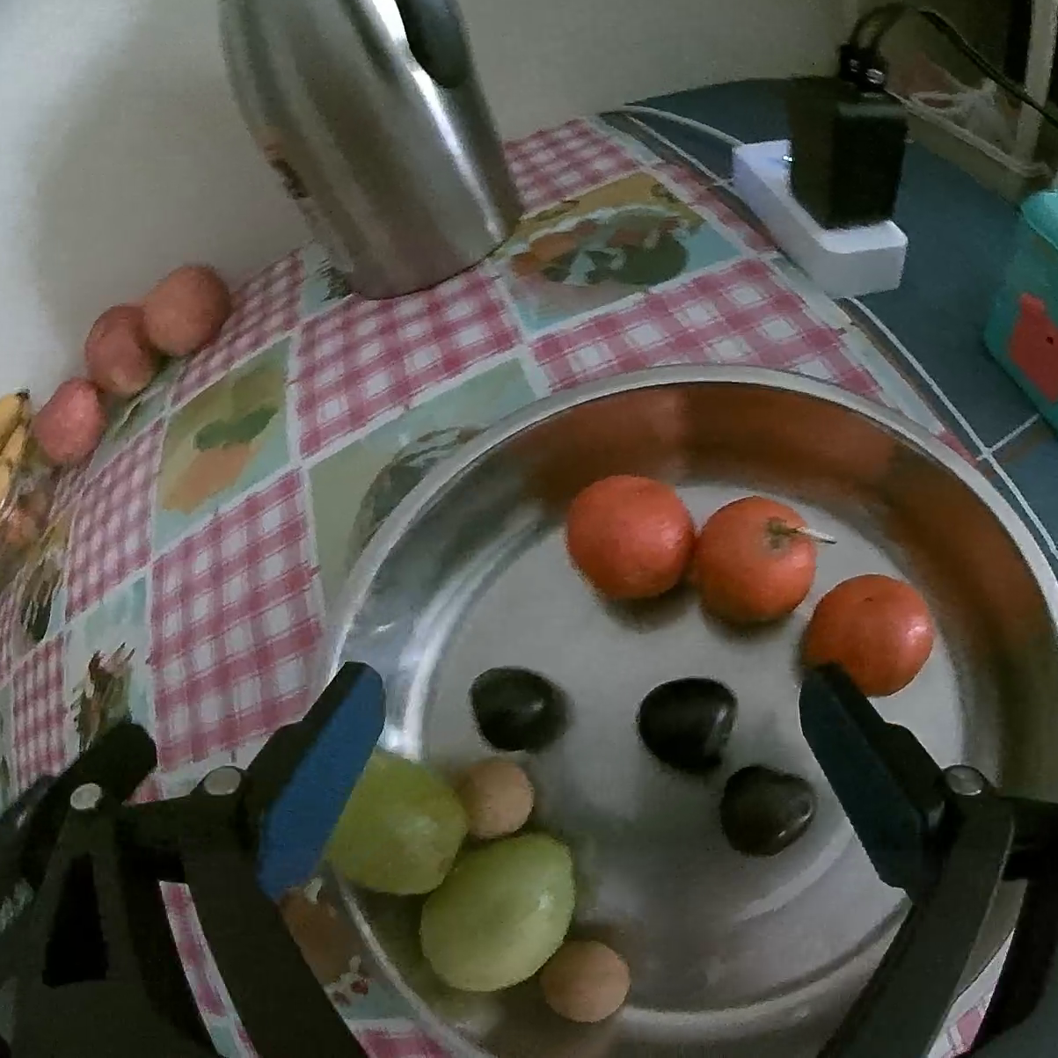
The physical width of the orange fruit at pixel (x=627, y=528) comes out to 3.8 cm.
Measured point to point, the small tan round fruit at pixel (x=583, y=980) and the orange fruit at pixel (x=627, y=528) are 13.1 cm apart.
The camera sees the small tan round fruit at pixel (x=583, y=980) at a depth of 10.8 cm.
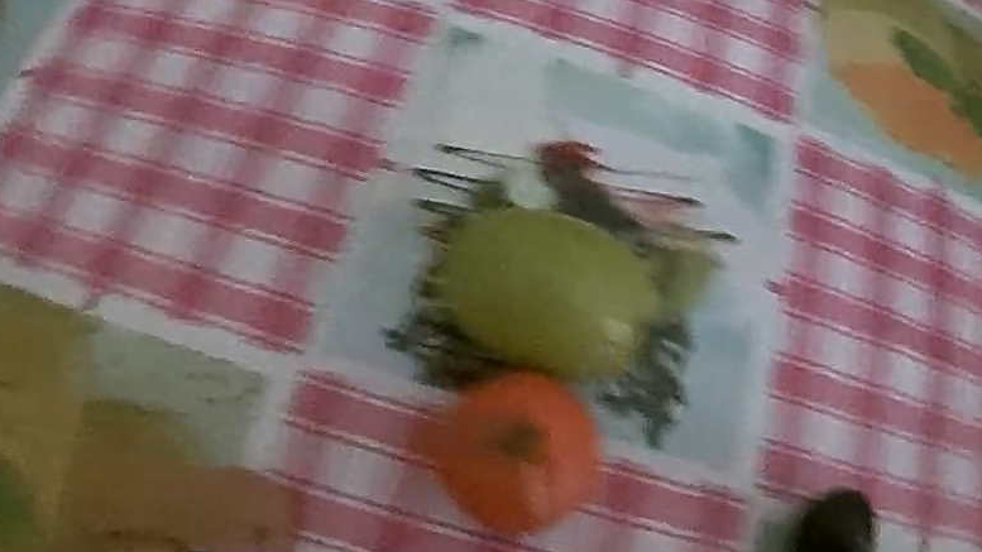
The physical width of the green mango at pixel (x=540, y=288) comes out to 5.0 cm.
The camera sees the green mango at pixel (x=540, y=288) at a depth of 17.5 cm.
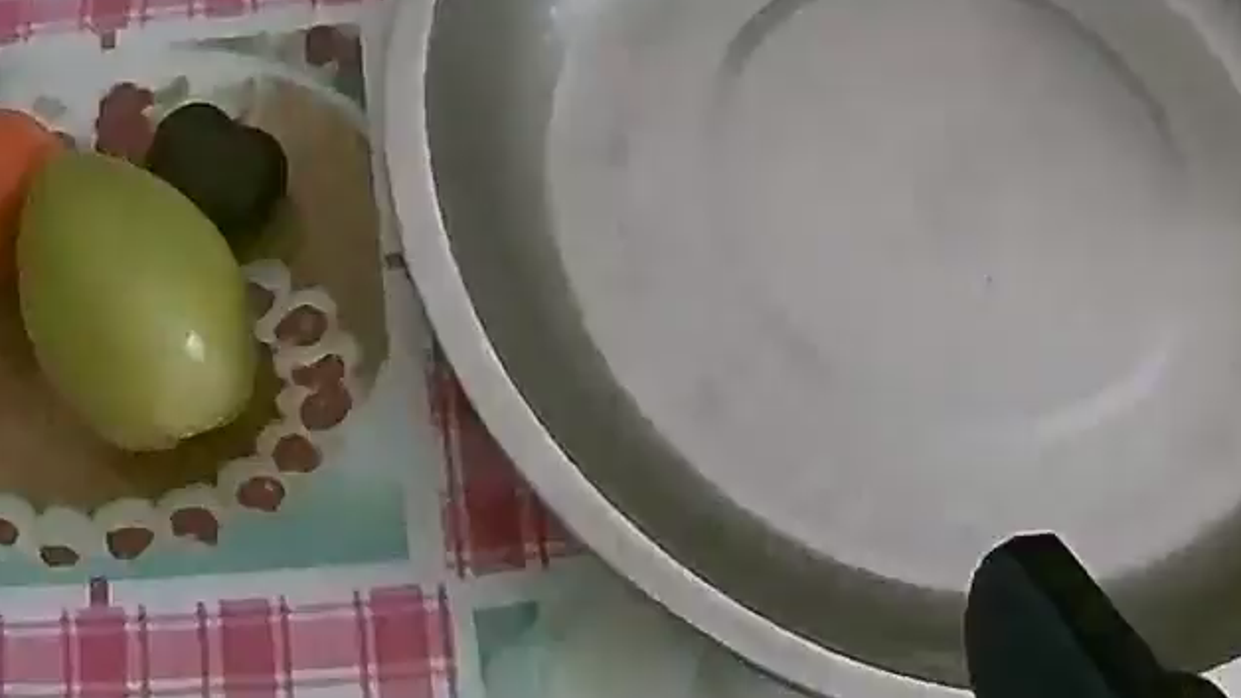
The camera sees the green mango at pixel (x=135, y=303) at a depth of 19.2 cm.
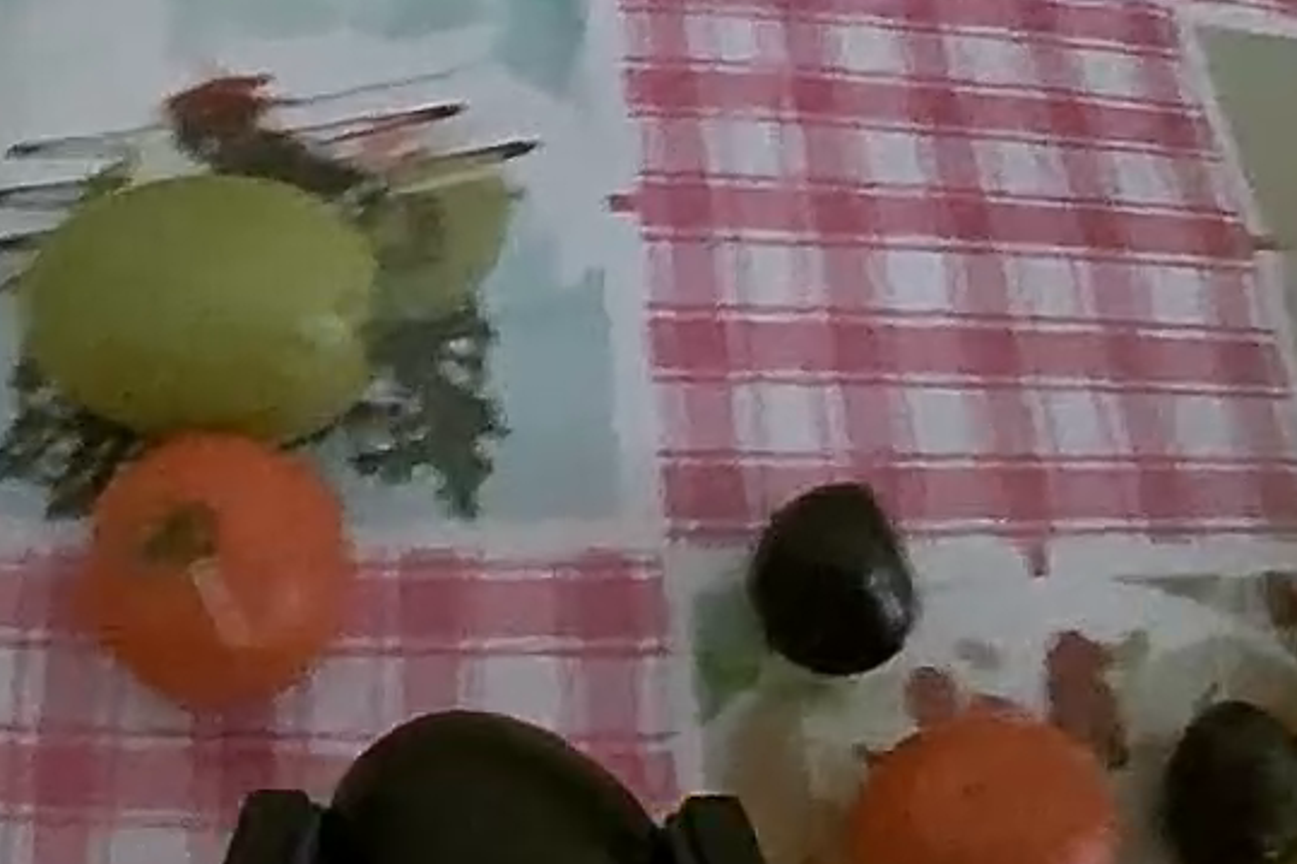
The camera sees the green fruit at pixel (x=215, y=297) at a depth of 20.0 cm.
